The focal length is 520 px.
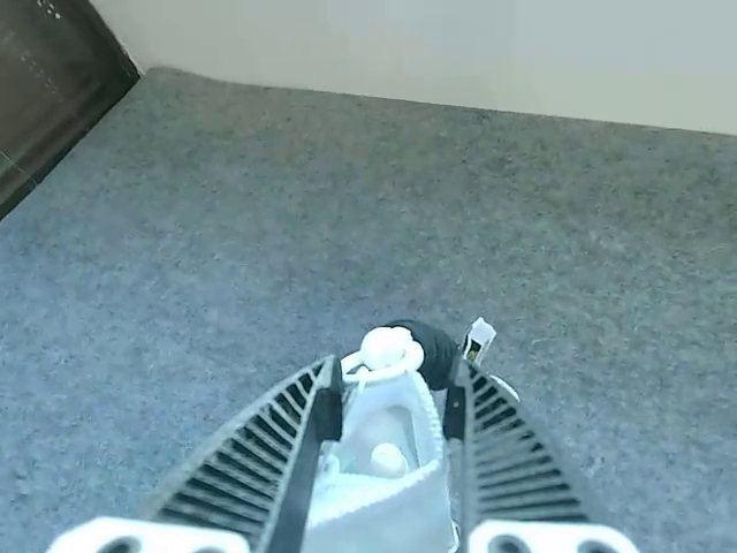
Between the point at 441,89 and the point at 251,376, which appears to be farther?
the point at 441,89

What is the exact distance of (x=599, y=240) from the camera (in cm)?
35.8

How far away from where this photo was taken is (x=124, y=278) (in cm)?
43.3

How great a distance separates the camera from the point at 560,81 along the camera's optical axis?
0.411 meters

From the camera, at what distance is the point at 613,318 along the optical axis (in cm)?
32.6

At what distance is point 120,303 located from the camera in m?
0.419

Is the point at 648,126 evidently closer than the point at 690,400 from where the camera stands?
No

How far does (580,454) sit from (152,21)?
586 millimetres

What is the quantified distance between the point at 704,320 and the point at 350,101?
0.350m

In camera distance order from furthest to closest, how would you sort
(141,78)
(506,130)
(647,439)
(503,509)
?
1. (141,78)
2. (506,130)
3. (647,439)
4. (503,509)

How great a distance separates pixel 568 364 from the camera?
0.318 metres

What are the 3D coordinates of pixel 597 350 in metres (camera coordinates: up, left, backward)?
(-0.045, -0.131, -0.318)

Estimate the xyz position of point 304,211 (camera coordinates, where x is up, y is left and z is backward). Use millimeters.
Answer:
(55, 65, -430)

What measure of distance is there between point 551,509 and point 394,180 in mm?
367

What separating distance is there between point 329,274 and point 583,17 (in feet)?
0.844

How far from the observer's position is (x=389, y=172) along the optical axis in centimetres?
43.6

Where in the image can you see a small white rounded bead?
(389,345)

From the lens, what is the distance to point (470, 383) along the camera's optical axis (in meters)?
0.121
